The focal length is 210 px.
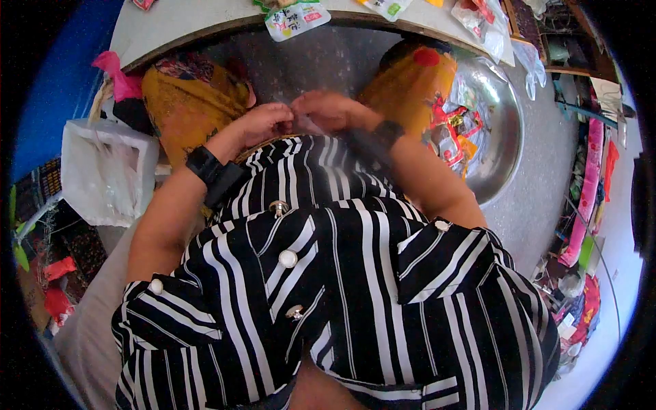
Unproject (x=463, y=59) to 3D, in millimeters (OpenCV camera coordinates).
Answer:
(568, -614, 582)

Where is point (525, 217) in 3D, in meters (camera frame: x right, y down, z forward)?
(1.484, 0.090, 1.050)

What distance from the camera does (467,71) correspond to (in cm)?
61.9

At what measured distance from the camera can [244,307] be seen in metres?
0.115

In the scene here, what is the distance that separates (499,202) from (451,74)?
111.0 cm

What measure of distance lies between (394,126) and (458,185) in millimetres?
127

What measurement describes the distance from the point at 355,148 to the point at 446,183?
138 mm

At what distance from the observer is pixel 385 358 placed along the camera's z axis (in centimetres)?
10.0

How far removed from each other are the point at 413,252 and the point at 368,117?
9.06 inches

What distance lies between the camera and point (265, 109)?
0.962 ft

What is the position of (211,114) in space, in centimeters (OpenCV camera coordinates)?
(-19.3, -14.9, 27.9)

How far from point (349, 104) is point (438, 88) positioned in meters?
0.152

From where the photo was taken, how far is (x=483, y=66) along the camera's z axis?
54.0 centimetres

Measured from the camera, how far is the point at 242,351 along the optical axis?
0.097 m

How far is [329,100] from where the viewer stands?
1.001ft

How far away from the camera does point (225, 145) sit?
25.9cm

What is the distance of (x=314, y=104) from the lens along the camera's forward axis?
1.017 ft

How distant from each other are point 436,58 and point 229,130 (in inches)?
13.75
